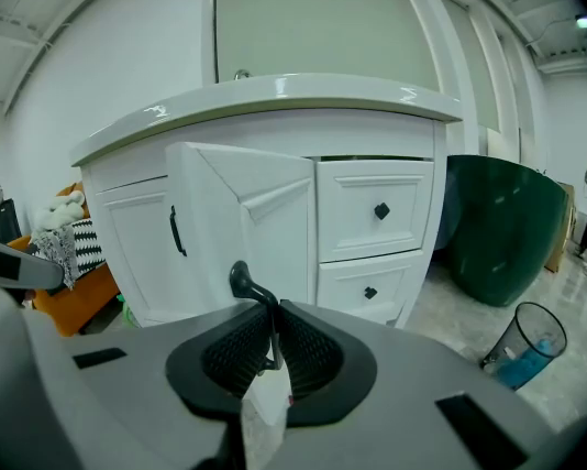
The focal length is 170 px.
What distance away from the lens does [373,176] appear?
0.322 m

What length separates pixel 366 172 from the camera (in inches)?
12.49

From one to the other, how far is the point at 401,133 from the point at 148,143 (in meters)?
0.549

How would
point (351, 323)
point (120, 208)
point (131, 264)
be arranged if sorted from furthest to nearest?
point (131, 264)
point (120, 208)
point (351, 323)

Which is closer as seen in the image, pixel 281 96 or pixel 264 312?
pixel 264 312

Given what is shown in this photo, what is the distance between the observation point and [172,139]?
0.824 ft

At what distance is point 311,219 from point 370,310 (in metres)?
0.362

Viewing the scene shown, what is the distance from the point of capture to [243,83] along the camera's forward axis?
7.99 inches

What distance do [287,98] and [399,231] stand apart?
1.253 ft

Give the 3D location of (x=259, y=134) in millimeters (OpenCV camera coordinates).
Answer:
(-60, -187, 273)

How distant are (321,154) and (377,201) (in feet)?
0.531

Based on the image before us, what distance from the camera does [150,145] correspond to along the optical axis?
0.247 m

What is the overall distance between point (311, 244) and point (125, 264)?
1.730ft

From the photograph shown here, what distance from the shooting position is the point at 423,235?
39.6 cm

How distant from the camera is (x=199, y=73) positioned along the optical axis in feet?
1.695

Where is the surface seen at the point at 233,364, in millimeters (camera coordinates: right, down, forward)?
(-27, 64, 68)

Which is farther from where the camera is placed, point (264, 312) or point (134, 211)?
point (134, 211)

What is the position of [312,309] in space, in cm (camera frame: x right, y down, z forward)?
(1.2, 4.5, 9.7)

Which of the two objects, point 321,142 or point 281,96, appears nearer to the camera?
point 281,96

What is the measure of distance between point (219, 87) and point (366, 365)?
36.1cm

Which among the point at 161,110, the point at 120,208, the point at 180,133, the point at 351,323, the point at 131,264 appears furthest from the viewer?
the point at 131,264

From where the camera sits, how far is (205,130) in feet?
0.839

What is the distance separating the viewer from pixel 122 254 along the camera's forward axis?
1.091 ft
